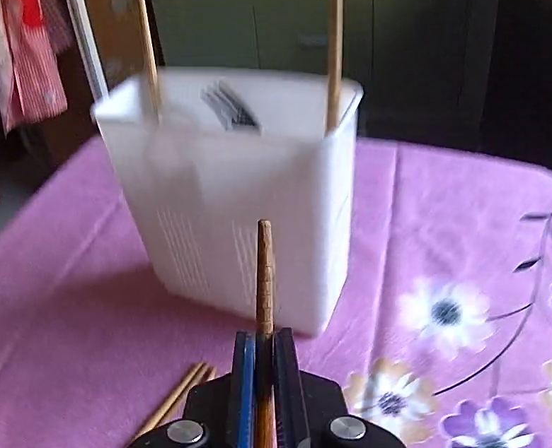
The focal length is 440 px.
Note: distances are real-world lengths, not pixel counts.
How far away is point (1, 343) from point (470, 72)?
5.935 ft

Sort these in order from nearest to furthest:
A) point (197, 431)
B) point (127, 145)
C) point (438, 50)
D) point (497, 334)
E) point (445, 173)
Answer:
point (197, 431) → point (127, 145) → point (497, 334) → point (445, 173) → point (438, 50)

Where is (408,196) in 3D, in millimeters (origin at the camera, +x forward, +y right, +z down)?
(398, 125, -27)

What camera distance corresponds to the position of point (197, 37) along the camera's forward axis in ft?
5.493

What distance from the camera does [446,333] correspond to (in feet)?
0.928

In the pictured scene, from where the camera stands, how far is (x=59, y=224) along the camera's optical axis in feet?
1.343

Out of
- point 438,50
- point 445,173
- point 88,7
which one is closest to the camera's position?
point 445,173

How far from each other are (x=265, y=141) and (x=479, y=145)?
5.553 ft

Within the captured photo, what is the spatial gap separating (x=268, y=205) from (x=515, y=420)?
206mm

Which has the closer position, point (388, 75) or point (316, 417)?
point (316, 417)

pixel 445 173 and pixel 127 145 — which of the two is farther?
pixel 445 173

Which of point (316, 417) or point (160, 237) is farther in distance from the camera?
point (160, 237)

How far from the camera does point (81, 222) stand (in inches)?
16.07

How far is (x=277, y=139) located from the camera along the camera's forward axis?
0.623 feet

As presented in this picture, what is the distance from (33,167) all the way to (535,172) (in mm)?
2124

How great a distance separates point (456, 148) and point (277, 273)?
164.6 centimetres

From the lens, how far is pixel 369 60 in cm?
170.9

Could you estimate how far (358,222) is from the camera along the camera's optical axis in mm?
376

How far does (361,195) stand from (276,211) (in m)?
0.201

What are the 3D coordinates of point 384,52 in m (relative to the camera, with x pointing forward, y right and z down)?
(1.680, 0.455, -0.714)

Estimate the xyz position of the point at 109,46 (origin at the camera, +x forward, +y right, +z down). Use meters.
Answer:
(1.285, -0.544, -0.595)

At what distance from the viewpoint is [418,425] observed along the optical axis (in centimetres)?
23.5

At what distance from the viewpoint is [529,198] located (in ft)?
1.258
